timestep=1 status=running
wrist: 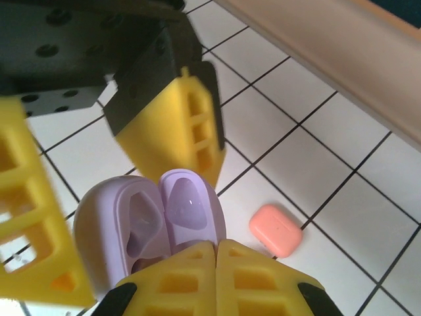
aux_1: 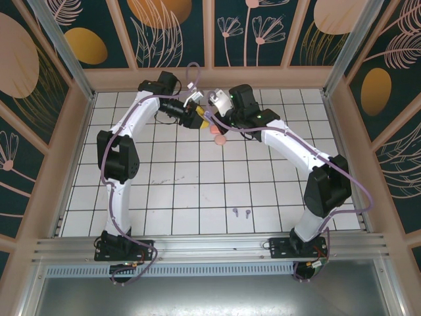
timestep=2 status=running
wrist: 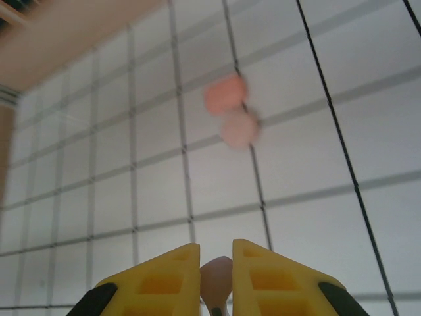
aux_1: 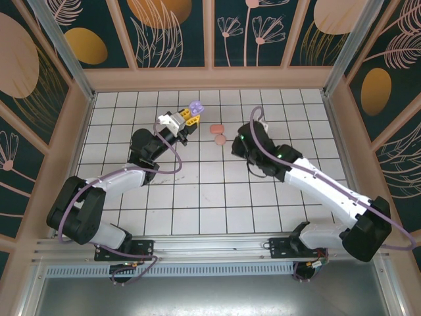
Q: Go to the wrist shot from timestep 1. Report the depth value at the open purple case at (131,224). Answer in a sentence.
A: The open purple case at (131,224) sits about 8.4 centimeters away.
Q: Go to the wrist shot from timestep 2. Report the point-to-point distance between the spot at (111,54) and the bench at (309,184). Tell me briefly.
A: About 46.3 centimeters.
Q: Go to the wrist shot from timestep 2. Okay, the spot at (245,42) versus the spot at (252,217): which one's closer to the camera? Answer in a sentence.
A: The spot at (252,217) is nearer the lens.
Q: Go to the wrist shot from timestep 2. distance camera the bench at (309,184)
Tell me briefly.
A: Depth: 28.3 centimeters.
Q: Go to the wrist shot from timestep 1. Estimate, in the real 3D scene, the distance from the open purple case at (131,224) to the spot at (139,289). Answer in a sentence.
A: That's roughly 2.6 centimeters.
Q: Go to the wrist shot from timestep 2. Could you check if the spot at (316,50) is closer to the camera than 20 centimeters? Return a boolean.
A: false
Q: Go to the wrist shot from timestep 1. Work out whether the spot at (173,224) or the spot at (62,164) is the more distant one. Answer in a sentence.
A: The spot at (62,164) sits farther back.
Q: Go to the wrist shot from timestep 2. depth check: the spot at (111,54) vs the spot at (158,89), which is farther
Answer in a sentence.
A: The spot at (111,54) sits farther back.
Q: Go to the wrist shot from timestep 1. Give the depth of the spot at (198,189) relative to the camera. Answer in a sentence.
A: That's 8.9 centimeters.
